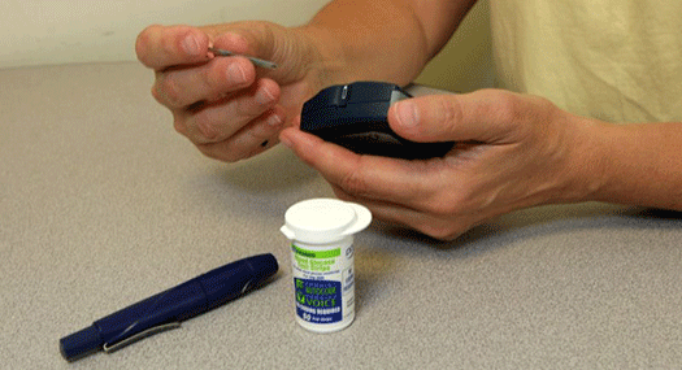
- grip width for the test strip vial (inches): 1
- lens-to-test strip vial distance (inches): 22
- the lancing device located at <169, 308> actual length (inches): 4
